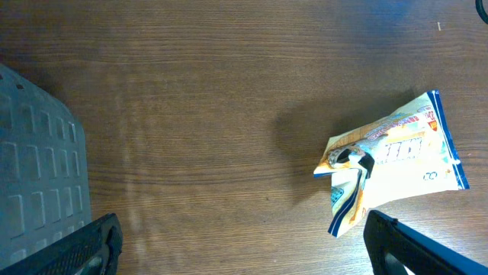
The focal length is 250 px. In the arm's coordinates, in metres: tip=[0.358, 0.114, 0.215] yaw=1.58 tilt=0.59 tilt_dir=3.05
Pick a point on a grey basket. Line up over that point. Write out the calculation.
Grey basket: pixel (44, 199)
Spot straight below the gripper: (232, 187)
Gap right in the picture ≈ -0.164 m
Gap up in the picture ≈ -0.005 m
Picture right, in the arm's axes = (cos(yaw), sin(yaw)) = (cos(1.58), sin(1.58)) = (-0.009, 1.000)
Picture up, in the arm's axes = (-sin(yaw), cos(yaw)) = (-1.000, -0.009)
Move = gap right × picture right + gap up × picture up = -0.164 × (-0.009, 1.000) + (-0.005) × (-1.000, -0.009) = (0.006, -0.164) m
Goal = tip + move = (0.358, 0.114) + (0.006, -0.164) = (0.364, -0.050) m
Length of the move = √(0.006² + (-0.164)²) = 0.164 m
Lined up before the move (within 0.02 m)? 0.164 ≥ 0.02, so no
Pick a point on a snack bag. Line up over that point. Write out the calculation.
Snack bag: pixel (390, 160)
Spot straight below the gripper: (232, 187)
Gap right in the picture ≈ 0.188 m
Gap up in the picture ≈ 0.034 m
Picture right, in the arm's axes = (cos(yaw), sin(yaw)) = (cos(1.58), sin(1.58)) = (-0.009, 1.000)
Picture up, in the arm's axes = (-sin(yaw), cos(yaw)) = (-1.000, -0.009)
Move = gap right × picture right + gap up × picture up = 0.188 × (-0.009, 1.000) + 0.034 × (-1.000, -0.009) = (-0.036, 0.188) m
Goal = tip + move = (0.358, 0.114) + (-0.036, 0.188) = (0.322, 0.302) m
Length of the move = √((-0.036)² + 0.188²) = 0.191 m
Lined up before the move (within 0.02 m)? 0.191 ≥ 0.02, so no
